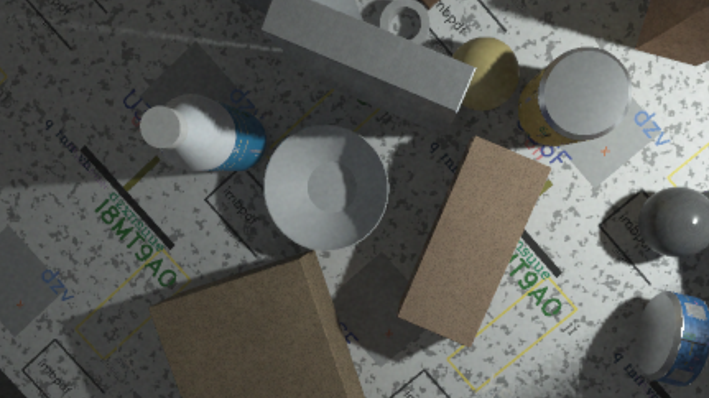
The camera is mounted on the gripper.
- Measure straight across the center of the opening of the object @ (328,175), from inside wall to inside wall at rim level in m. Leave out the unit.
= 0.120
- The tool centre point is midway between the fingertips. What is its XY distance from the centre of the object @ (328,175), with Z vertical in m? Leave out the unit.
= 0.112
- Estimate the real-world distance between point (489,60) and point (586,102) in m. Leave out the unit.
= 0.095
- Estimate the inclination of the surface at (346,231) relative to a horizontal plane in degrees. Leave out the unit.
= 46
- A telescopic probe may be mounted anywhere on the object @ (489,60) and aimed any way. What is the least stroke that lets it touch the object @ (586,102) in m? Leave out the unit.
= 0.010
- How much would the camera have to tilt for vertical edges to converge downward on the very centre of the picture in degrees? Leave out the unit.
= 8
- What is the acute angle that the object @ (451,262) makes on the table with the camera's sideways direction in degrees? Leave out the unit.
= 68
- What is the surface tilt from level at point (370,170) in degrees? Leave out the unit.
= 46
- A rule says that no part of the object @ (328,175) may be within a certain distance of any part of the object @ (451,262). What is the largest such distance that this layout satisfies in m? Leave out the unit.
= 0.049
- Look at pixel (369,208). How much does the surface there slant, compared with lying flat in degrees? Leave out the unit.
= 45
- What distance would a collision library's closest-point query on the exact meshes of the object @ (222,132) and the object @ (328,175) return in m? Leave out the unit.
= 0.015
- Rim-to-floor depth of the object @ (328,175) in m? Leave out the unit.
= 0.036
